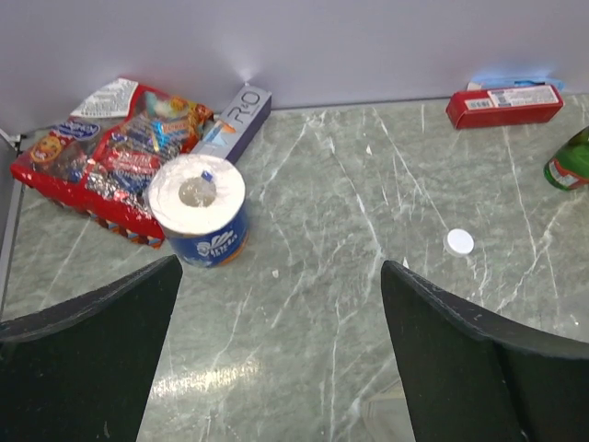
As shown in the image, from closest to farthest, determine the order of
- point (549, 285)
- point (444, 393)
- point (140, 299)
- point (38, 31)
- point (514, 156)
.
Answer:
point (444, 393) → point (140, 299) → point (38, 31) → point (549, 285) → point (514, 156)

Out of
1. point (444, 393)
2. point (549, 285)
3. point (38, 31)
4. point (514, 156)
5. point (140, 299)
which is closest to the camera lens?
point (444, 393)

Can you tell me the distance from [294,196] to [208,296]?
184 millimetres

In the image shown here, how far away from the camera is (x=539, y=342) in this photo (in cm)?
6.9

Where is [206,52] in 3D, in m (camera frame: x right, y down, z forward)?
(-0.119, -0.234, 0.490)

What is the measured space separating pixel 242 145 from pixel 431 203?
0.295m

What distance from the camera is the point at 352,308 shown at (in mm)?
457

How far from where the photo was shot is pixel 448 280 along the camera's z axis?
48.6 cm

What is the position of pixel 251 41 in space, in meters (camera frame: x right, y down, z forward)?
(-0.057, -0.247, 0.488)

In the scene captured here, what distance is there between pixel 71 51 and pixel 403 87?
49.8 cm

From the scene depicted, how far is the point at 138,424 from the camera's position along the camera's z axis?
0.112 metres

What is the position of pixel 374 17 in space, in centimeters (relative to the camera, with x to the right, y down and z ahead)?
(10.9, -27.7, 48.3)

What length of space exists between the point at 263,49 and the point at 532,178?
0.468m

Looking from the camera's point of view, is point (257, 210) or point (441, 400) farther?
point (257, 210)

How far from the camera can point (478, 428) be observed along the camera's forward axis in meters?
0.077

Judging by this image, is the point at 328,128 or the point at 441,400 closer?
the point at 441,400

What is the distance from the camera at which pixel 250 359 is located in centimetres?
42.0

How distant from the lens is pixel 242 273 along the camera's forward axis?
0.465 m

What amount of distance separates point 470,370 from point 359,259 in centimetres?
41.2

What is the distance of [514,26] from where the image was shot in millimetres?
529

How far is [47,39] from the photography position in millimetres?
429

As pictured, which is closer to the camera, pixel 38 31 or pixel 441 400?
pixel 441 400

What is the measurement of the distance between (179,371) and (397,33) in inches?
20.85
